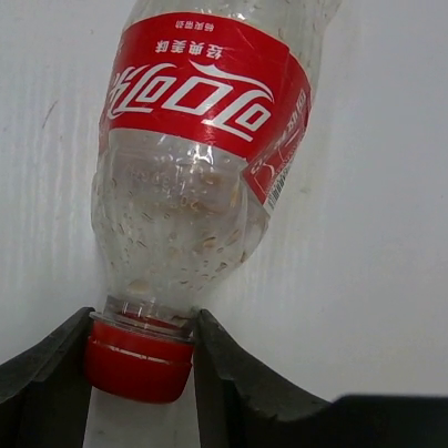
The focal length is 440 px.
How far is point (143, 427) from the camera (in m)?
0.153
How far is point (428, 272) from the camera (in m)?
0.162
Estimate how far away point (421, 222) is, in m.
0.162
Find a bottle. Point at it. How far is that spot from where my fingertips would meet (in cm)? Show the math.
Where the fingertips would meet: at (143, 319), depth ≈ 14.9 cm
Bottle: at (203, 122), depth ≈ 10.6 cm
Forward = object depth − fingertip depth = 10.6 − 14.9 = -4.3 cm
Right of the fingertips ≈ 1.6 cm
Down from the fingertips ≈ -5.3 cm
Total distance = √(forward² + right² + down²) = √((-4.3)² + 1.6² + (-5.3)²) = 7.0 cm
